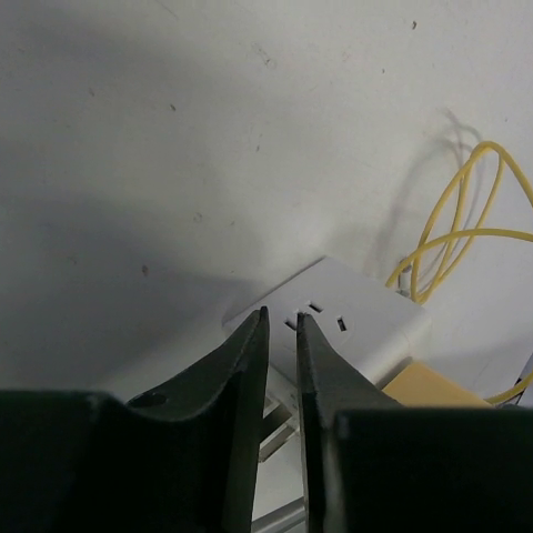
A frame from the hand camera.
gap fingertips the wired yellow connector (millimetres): 184
